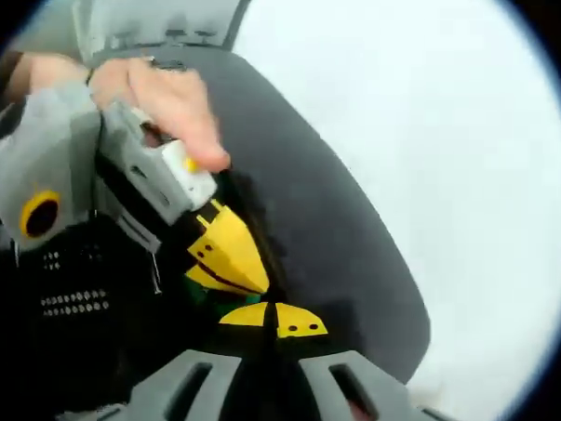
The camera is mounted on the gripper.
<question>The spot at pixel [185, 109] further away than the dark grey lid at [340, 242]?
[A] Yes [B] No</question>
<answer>B</answer>
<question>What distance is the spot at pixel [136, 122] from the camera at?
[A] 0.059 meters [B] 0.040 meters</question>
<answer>A</answer>
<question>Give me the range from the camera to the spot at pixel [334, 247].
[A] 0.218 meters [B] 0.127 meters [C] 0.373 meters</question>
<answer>A</answer>
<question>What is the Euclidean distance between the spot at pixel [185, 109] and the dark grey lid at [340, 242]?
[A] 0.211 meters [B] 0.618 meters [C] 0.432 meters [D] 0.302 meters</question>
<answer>A</answer>
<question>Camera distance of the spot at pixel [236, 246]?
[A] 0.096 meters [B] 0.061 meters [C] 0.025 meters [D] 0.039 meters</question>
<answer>A</answer>
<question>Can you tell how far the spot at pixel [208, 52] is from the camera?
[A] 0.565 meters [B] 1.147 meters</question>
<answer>A</answer>
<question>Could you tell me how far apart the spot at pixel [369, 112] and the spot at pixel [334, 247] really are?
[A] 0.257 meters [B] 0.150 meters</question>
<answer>A</answer>
